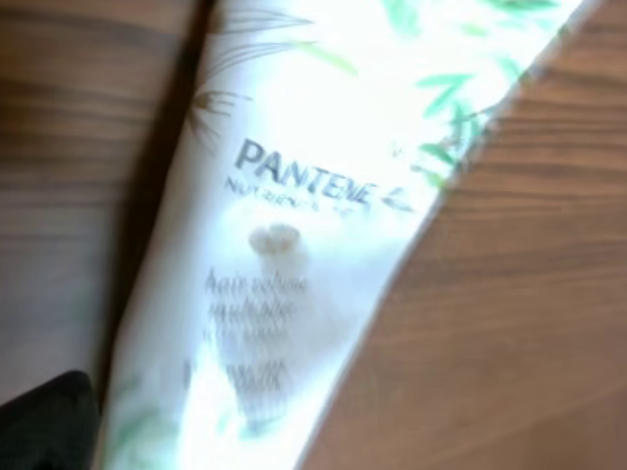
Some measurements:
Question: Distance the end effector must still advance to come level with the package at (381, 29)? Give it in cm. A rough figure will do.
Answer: 4

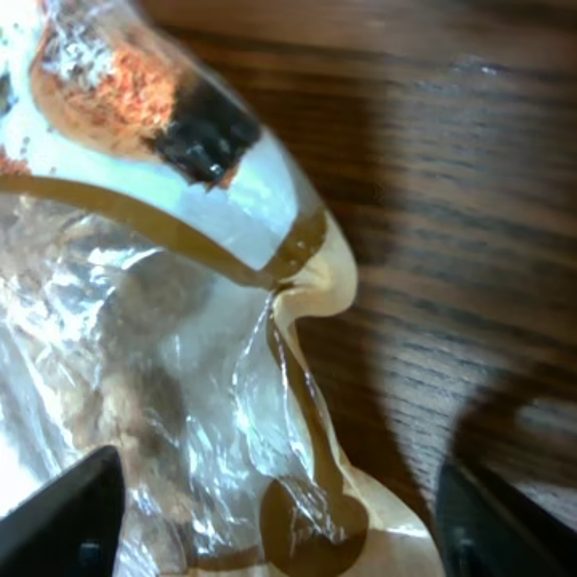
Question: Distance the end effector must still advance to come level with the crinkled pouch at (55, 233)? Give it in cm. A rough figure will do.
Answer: 2

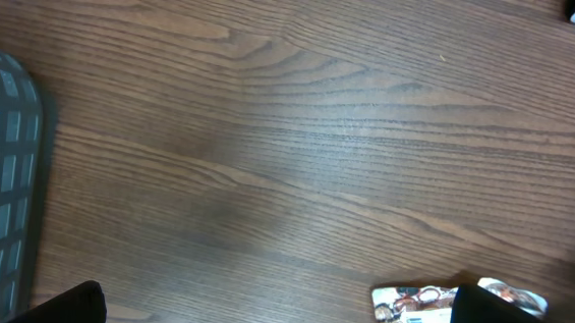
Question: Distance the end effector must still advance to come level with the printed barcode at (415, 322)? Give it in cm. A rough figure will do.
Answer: 17

